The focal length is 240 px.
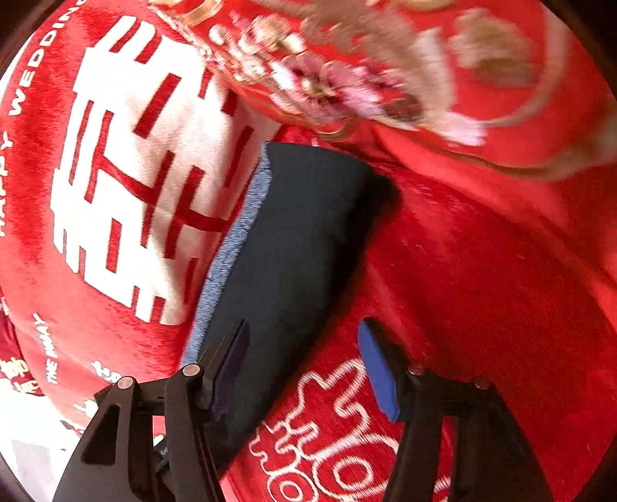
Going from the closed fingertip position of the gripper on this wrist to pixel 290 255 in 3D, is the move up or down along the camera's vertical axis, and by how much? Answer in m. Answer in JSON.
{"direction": "up", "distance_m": 0.040}

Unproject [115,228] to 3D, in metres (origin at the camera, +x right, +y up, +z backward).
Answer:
(-0.226, 0.040, -0.217)

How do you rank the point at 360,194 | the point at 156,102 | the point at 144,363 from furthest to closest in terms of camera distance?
the point at 144,363, the point at 156,102, the point at 360,194

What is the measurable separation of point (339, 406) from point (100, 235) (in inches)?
12.29

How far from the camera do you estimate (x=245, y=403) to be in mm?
143

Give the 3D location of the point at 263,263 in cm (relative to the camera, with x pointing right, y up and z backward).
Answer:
(-2.7, -0.1, -15.9)

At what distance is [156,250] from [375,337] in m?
0.27

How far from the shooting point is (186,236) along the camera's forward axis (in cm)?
26.4

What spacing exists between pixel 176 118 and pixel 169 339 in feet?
1.05

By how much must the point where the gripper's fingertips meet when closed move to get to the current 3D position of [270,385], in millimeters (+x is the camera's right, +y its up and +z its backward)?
(-23, -43, -8)

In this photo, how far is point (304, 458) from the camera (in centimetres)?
10.9

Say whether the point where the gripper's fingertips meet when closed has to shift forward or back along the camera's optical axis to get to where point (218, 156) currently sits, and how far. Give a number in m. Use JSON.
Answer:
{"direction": "forward", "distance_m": 0.099}

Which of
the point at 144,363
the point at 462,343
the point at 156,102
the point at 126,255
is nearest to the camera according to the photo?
the point at 462,343

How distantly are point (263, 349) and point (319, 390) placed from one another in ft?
0.15

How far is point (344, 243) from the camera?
0.385ft

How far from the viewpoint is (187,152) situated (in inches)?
8.20

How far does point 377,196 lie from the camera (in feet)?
0.39

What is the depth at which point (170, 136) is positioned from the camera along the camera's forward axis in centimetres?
18.9

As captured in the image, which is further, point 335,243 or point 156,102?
point 156,102

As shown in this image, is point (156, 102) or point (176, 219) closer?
point (156, 102)

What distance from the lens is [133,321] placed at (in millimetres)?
286

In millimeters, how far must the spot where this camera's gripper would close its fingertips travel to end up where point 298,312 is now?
9

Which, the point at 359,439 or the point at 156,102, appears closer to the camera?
the point at 359,439

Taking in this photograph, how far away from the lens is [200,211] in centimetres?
25.8

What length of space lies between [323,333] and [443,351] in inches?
2.60

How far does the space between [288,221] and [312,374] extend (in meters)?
0.09

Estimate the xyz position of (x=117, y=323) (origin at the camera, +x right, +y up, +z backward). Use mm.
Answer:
(-289, -95, -277)
